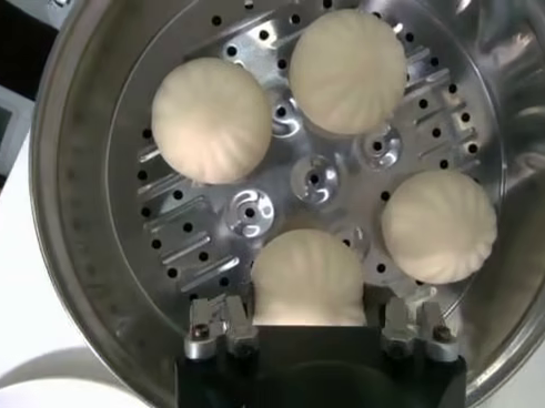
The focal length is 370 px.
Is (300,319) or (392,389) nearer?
(392,389)

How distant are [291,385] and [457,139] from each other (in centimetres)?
21.2

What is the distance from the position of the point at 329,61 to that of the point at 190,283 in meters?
0.171

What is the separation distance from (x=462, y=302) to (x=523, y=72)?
0.155 m

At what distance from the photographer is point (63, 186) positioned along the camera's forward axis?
19.6 cm

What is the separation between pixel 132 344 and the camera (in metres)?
0.207

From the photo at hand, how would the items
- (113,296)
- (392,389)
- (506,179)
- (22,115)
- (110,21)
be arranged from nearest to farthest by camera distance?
(392,389) → (110,21) → (113,296) → (506,179) → (22,115)

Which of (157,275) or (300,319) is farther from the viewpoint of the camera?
(157,275)

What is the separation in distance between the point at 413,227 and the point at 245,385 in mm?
158

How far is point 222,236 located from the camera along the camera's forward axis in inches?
10.21

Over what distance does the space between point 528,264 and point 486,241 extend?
0.090 ft

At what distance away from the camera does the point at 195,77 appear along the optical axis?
0.706 ft

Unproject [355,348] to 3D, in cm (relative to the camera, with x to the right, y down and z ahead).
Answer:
(3.4, 5.9, 14.7)

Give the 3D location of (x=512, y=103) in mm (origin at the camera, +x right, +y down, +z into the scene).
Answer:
(157, -66, 231)

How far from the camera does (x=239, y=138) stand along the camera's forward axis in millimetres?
216

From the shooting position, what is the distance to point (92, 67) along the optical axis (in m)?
0.202

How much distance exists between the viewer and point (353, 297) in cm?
22.5

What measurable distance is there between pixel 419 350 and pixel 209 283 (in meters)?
0.156

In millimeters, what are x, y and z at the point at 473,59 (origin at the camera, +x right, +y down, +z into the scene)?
(138, -99, 245)

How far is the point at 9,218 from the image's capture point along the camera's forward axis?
403 mm

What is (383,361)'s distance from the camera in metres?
0.138

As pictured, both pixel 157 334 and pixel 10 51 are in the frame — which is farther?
pixel 10 51

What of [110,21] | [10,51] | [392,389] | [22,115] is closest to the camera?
[392,389]
